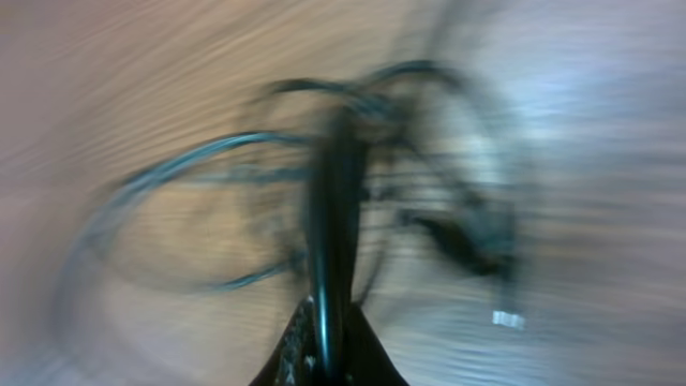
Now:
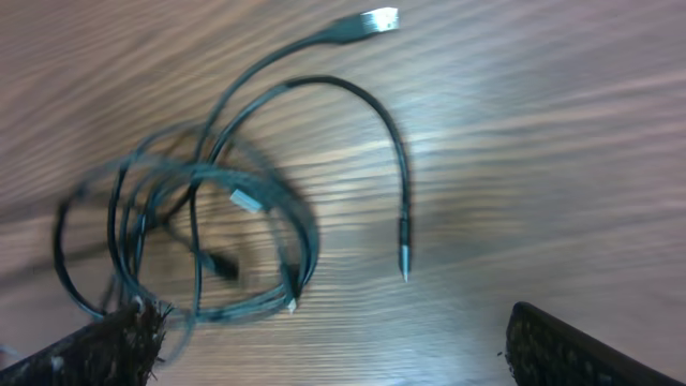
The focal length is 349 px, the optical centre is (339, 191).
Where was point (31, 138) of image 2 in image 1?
[148, 79]
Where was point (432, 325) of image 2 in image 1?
out of view
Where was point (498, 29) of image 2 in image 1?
out of view
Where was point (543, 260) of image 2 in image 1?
out of view
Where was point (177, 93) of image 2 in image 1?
[302, 35]
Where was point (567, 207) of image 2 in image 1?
out of view
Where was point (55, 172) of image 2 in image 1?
[161, 117]
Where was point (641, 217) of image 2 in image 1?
out of view
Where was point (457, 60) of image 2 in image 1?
out of view
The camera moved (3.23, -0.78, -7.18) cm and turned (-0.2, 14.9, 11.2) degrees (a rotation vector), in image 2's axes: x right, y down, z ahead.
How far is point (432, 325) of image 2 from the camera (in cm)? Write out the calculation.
In image 1: out of view, so can't triangulate
Depth by eye ≈ 22.7 cm
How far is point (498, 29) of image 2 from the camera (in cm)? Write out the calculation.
In image 1: out of view, so can't triangulate
Depth by eye ≈ 20.1 cm
